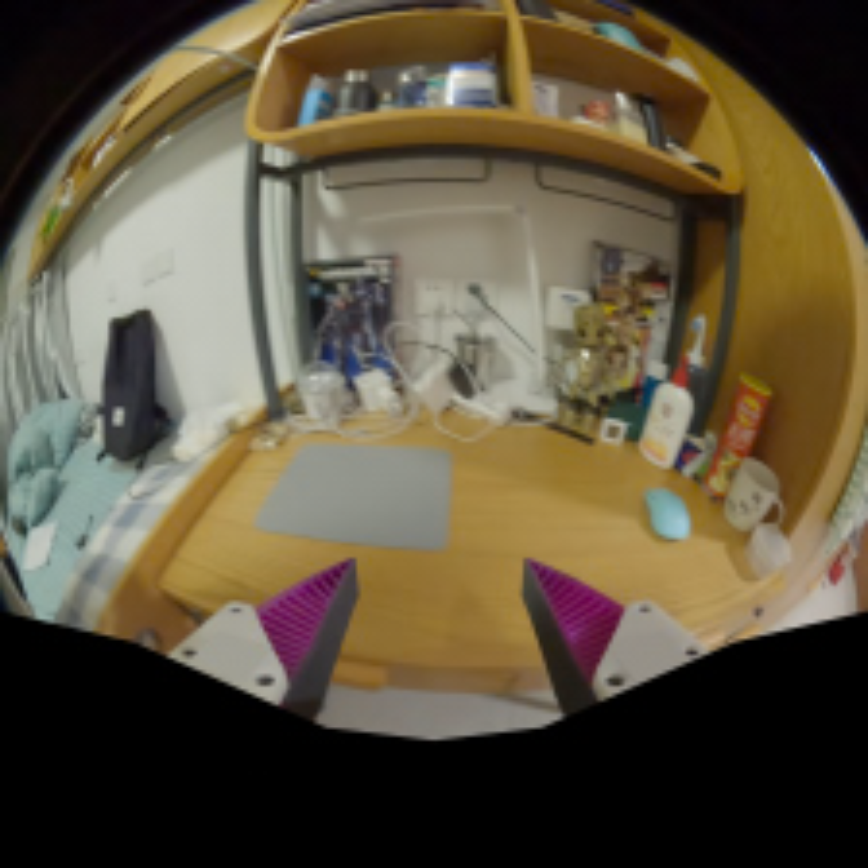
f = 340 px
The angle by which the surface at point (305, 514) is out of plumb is 89 deg.
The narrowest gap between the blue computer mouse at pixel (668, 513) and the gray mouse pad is 0.284 metres.
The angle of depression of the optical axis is 32 deg.
